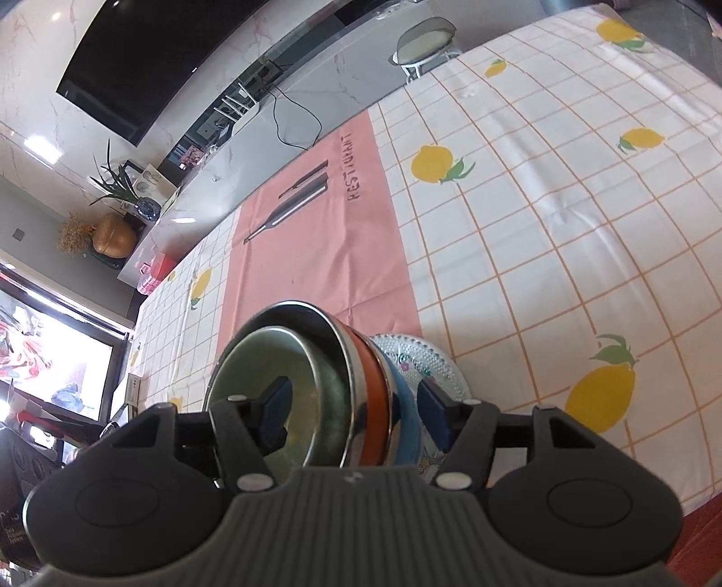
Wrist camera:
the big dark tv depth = 111.6 cm
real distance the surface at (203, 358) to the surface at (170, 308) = 25.6 cm
